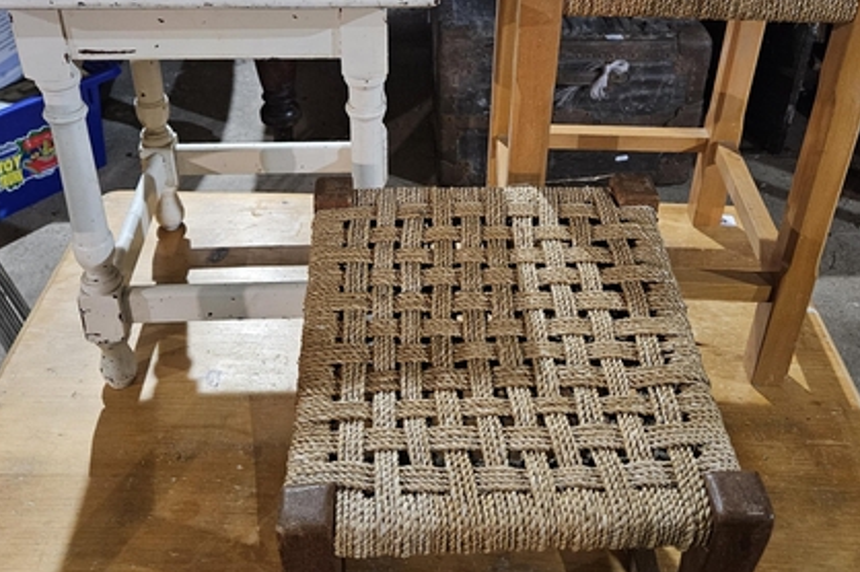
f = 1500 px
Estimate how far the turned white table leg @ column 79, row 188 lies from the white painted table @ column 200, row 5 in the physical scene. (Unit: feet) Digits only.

0.8

